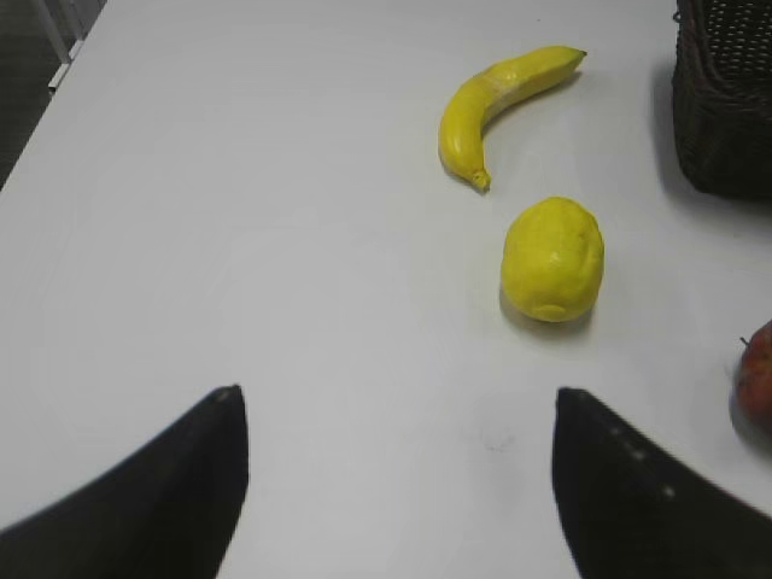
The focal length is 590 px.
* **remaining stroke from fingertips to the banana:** 0.392 m
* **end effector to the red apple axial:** 0.159 m
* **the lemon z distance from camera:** 0.333 m
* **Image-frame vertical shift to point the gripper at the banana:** Up
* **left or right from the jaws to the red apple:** Right
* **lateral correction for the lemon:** Right: 0.090 m
